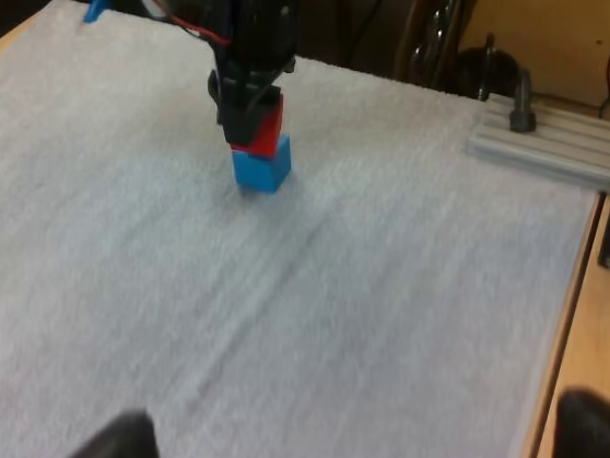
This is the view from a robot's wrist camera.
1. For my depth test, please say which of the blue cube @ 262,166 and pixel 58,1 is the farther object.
Pixel 58,1
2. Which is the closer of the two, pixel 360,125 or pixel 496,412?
Pixel 496,412
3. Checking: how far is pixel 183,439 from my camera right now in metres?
About 0.45 m
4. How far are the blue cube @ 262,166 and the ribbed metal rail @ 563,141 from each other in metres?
About 0.27 m
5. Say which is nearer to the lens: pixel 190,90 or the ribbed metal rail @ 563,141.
The ribbed metal rail @ 563,141
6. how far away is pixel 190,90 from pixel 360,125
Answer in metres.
About 0.19 m
